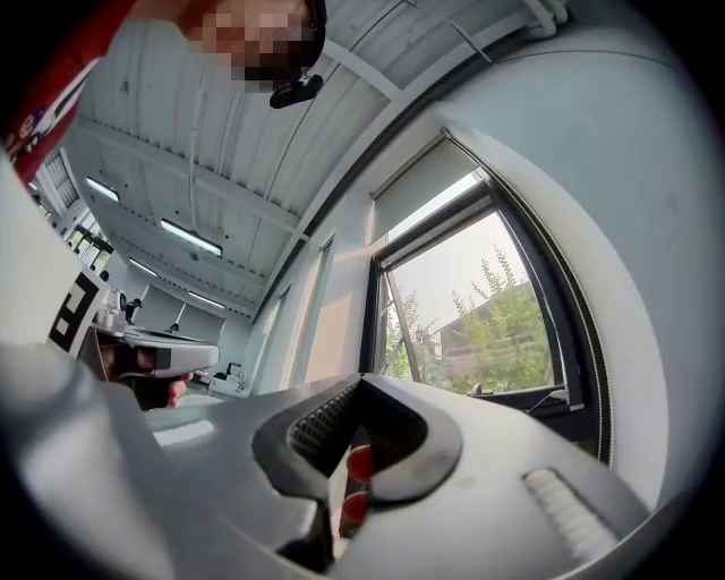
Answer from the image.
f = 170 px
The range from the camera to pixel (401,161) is 102 centimetres.
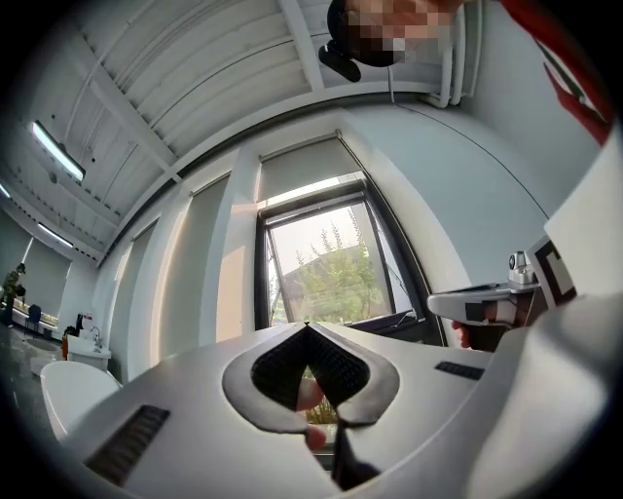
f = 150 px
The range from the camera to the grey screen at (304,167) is 96 centimetres.
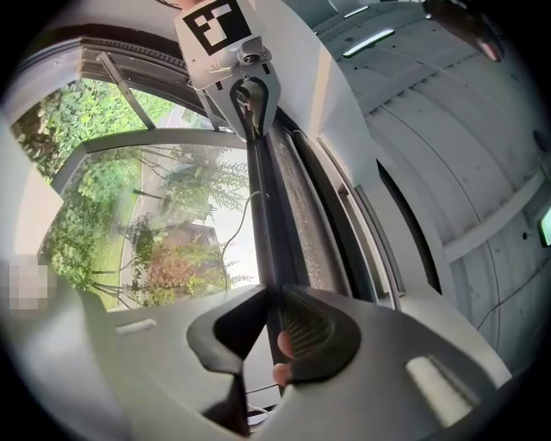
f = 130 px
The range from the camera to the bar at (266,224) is 13 centimetres.
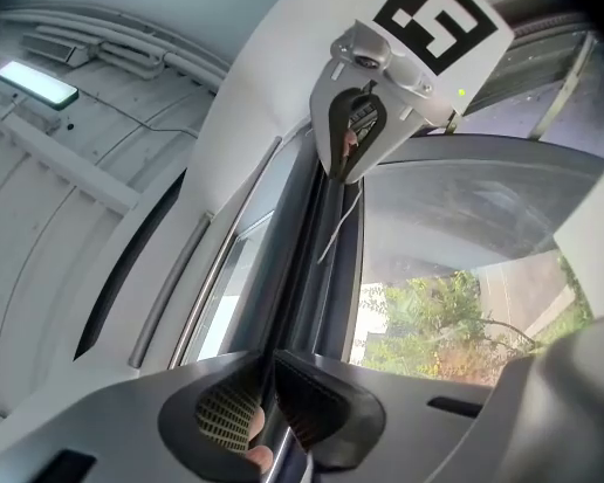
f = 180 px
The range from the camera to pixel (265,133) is 44 centimetres.
